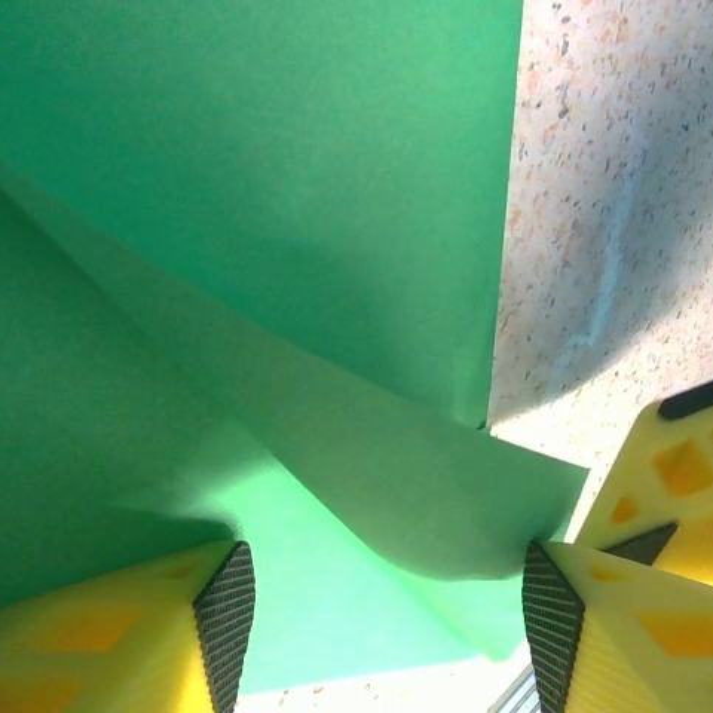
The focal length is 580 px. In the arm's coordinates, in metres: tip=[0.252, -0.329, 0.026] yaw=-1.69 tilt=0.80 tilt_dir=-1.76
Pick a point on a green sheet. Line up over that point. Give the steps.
Green sheet: pixel (119, 401)
Going straight down, the gripper lands at: (318, 513)
Gap right in the image ≈ -0.028 m
Gap up in the image ≈ 0.037 m
Image right, in the arm's axes = (cos(yaw), sin(yaw)) = (cos(-1.69), sin(-1.69)) = (-0.119, -0.993)
Image up, in the arm's axes = (-sin(yaw), cos(yaw)) = (0.993, -0.119)
Move = gap right × image right + gap up × image up = -0.028 × (-0.119, -0.993) + 0.037 × (0.993, -0.119) = (0.040, 0.023) m
Goal = tip + move = (0.252, -0.329) + (0.040, 0.023) = (0.292, -0.306) m
Length of the move = √(0.040² + 0.023²) = 0.046 m
Lined up before the move (within 0.02 m)? 0.046 ≥ 0.02, so no
